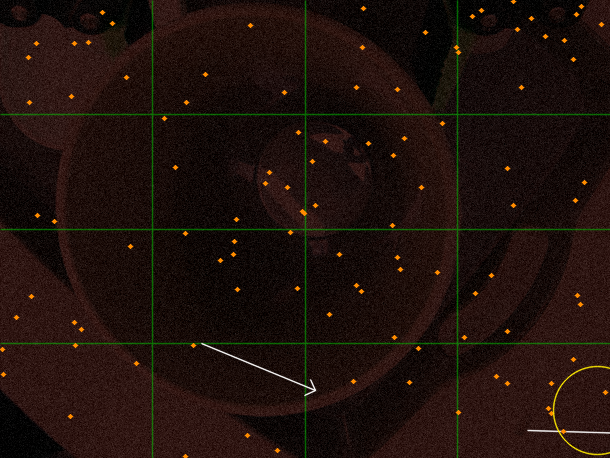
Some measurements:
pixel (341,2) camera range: 234 mm
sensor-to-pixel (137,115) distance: 108 mm
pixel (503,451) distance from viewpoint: 268 mm
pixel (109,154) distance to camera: 106 mm
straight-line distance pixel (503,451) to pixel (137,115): 293 mm
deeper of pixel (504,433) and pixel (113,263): pixel (504,433)
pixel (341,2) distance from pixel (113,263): 194 mm
